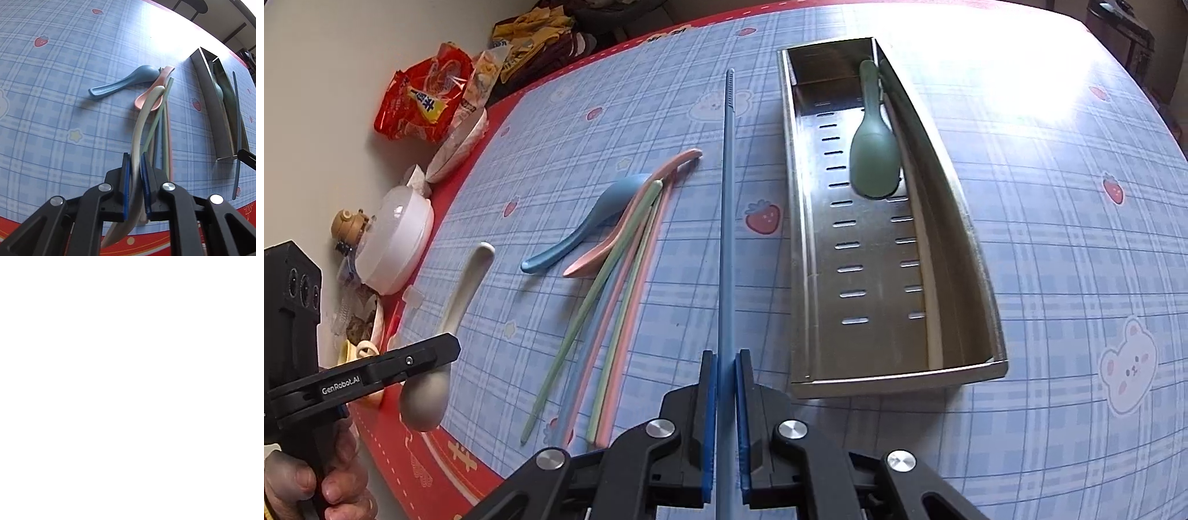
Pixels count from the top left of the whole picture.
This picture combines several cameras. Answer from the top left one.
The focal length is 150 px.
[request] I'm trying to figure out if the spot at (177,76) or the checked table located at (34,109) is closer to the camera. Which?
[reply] checked table located at (34,109)
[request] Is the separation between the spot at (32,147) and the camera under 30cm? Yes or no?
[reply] yes
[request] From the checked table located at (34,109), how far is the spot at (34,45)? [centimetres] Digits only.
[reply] 12.3
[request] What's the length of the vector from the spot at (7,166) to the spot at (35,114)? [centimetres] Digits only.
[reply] 7.7
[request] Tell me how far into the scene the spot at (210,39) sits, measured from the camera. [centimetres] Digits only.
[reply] 48.5
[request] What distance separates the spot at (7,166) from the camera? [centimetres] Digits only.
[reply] 14.2
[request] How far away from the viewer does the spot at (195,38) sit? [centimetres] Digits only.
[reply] 41.9
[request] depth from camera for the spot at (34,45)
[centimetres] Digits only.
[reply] 20.0
